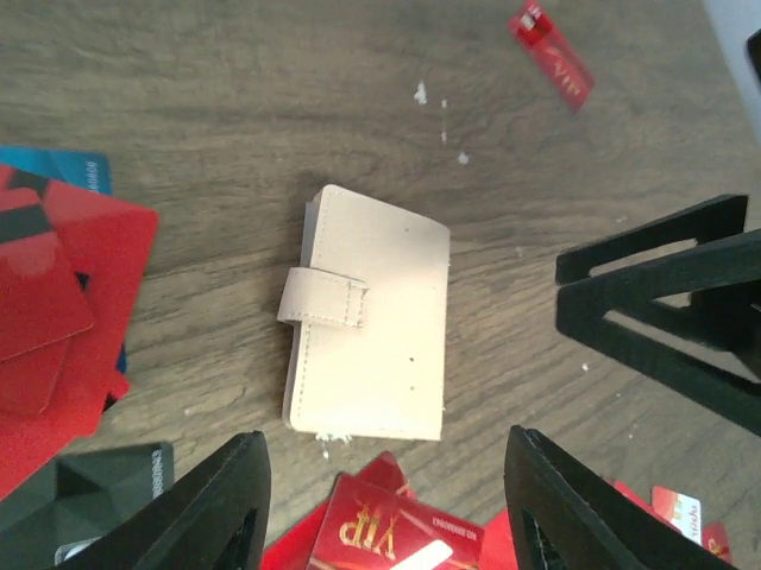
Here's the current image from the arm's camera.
If I crop the image to keep only what lies right of the gripper, will the red card at (104, 232) still be in the crop? no
From the camera's view, if a tape measure were pulled out from the red card at (104, 232) to reach the gripper, which way would it extend, left or right? right
